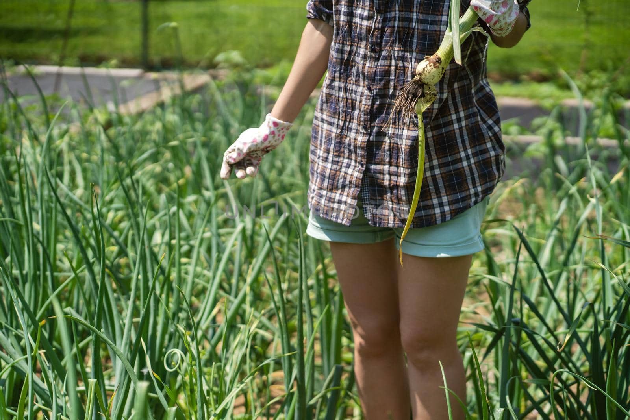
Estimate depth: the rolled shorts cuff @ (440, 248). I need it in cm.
199 cm
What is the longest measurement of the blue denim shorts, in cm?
36 cm
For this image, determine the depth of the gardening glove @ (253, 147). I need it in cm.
220 cm
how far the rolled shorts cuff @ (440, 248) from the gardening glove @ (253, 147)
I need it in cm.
50 cm
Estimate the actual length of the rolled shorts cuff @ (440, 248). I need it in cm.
18 cm
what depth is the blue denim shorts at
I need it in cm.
203 cm
